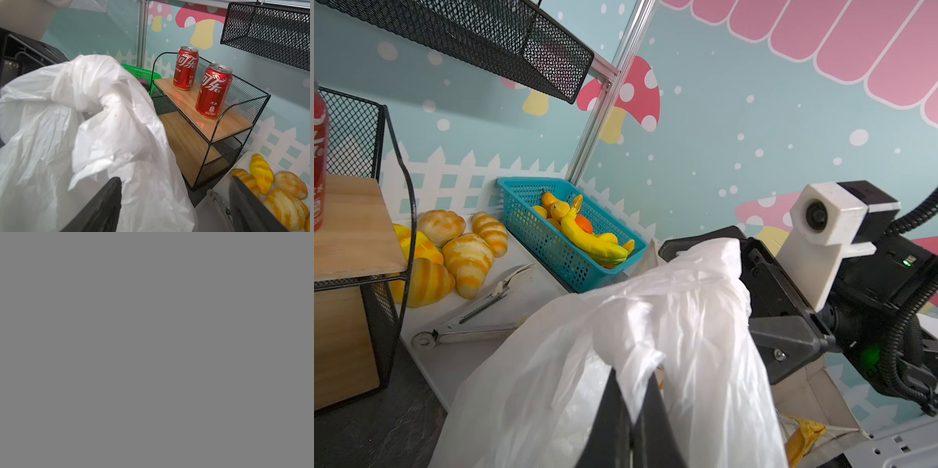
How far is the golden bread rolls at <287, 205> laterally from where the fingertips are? That's 10.5 inches to the right.
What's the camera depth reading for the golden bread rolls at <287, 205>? 14.3 inches or so.
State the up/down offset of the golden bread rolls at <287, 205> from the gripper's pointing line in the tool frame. A correction of 11.2 inches down.
